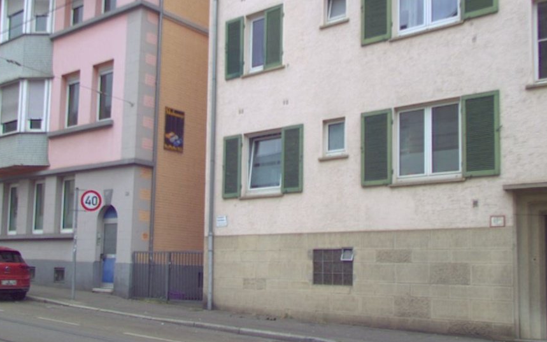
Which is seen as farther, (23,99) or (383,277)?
(23,99)

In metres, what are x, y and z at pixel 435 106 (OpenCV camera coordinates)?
(3.10, -1.19, 12.64)

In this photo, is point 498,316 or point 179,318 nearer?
point 498,316

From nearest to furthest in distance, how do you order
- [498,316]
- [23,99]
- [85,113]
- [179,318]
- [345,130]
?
1. [498,316]
2. [345,130]
3. [179,318]
4. [85,113]
5. [23,99]

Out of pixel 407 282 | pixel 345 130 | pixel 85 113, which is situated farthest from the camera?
pixel 85 113

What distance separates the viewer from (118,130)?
1866cm

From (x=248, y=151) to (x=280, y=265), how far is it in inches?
114

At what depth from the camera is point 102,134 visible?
62.3 ft

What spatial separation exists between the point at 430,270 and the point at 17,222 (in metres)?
15.1

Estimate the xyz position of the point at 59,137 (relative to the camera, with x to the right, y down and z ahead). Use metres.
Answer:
(-7.06, -1.06, 20.62)

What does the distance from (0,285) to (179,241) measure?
17.7 feet

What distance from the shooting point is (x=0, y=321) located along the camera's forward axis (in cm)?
1413

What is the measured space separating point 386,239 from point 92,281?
32.1 ft

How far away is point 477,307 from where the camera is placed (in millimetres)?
11520

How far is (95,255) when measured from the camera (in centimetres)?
1866

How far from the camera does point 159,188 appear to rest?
61.3ft

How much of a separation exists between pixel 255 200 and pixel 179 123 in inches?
213

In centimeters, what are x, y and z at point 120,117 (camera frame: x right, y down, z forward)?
(-452, -154, 1863)

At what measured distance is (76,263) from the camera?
54.5 feet

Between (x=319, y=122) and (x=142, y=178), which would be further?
(x=142, y=178)

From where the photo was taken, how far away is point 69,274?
62.9 feet

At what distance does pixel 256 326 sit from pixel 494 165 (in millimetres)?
5981

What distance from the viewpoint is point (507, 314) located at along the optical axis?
36.7 ft
